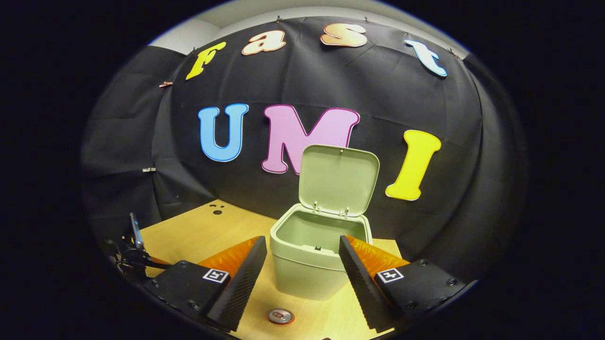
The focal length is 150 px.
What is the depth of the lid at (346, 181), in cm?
37.4
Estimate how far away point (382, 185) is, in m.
0.495
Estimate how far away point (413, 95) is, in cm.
34.7
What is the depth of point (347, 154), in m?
0.332
